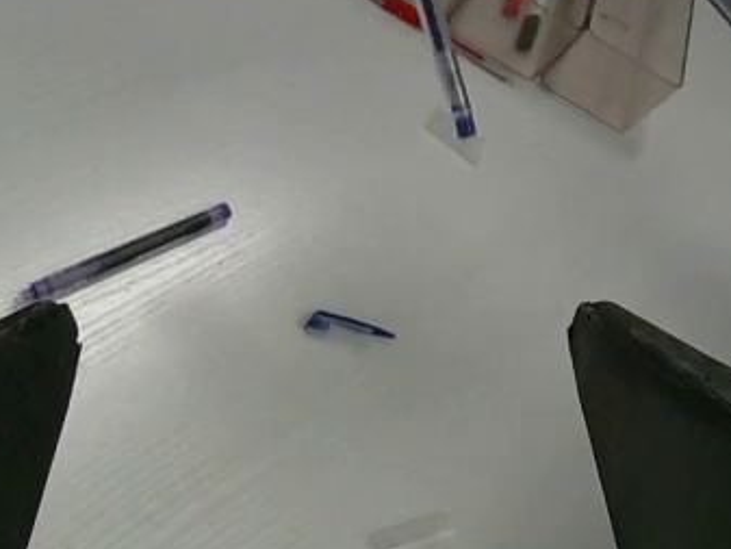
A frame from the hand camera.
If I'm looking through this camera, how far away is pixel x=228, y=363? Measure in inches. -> 16.6 in
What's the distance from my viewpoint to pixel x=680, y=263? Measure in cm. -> 58.2 cm
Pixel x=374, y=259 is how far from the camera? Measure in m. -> 0.482 m
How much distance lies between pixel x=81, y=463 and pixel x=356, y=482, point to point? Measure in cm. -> 13.1 cm
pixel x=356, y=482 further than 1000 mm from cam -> nope
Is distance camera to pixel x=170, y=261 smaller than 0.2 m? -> nope
